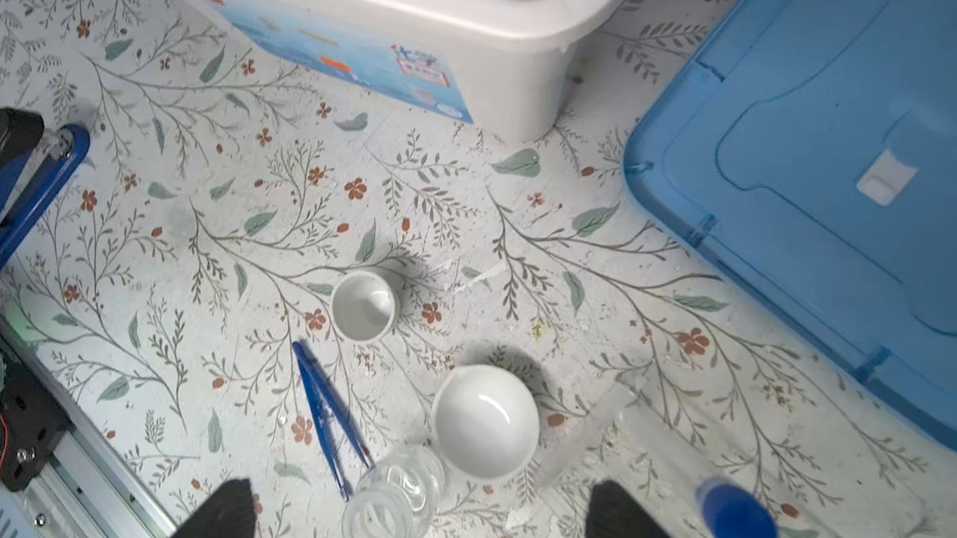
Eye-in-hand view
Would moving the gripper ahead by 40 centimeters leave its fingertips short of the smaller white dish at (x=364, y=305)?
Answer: No.
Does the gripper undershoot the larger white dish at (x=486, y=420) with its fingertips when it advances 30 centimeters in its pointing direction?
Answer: No.
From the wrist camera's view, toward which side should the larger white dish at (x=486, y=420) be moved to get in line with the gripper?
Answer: Left.
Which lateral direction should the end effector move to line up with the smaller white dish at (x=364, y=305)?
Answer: Left.
